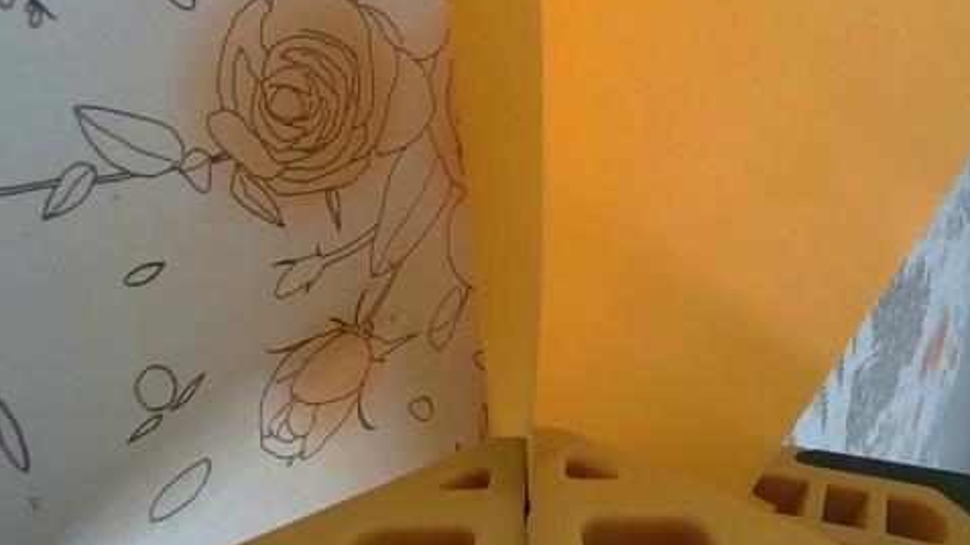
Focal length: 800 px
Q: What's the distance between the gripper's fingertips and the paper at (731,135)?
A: 5.3cm.
